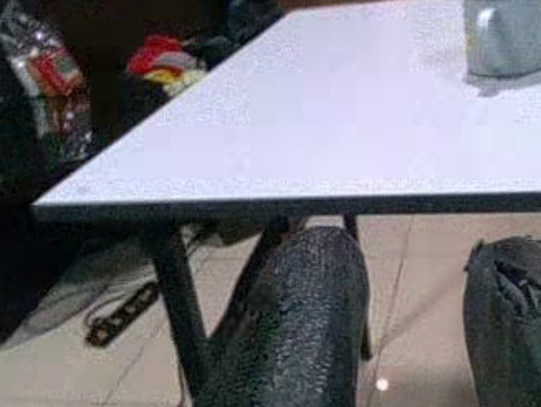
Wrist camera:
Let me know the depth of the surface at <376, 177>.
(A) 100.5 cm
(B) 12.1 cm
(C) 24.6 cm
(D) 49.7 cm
D

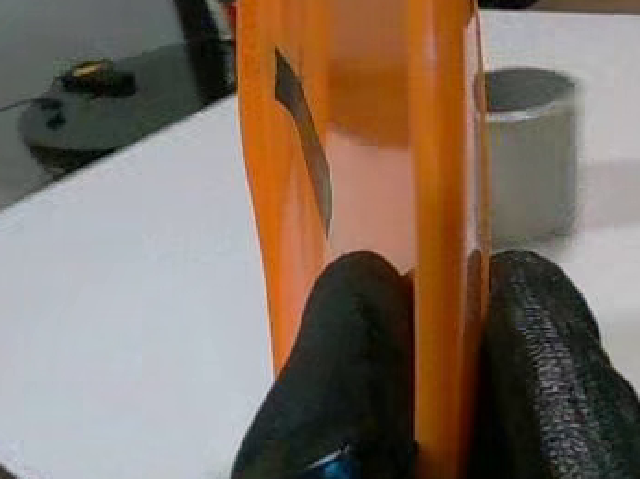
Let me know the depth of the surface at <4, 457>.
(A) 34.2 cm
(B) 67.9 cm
A

